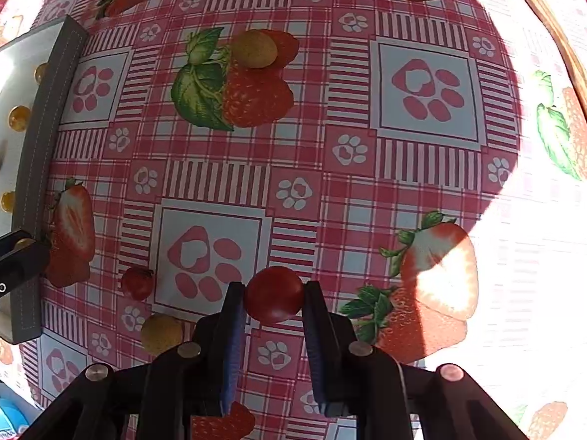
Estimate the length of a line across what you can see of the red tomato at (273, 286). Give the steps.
Physical size ≈ 2.2 cm
Edge pixels: (273, 266), (273, 323)
Size in pixels = 323 − 266 = 57 px
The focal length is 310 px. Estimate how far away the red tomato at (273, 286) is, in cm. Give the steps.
Distance = focal length × physical size ÷ size in pixels = 310 × 2.2 ÷ 57 = 12.0 cm
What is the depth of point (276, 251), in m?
0.170
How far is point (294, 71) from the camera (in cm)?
17.7
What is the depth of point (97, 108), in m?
0.204
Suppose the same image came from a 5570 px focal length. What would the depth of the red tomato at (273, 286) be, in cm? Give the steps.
Distance = focal length × physical size ÷ size in pixels = 5570 × 2.2 ÷ 57 = 215.0 cm
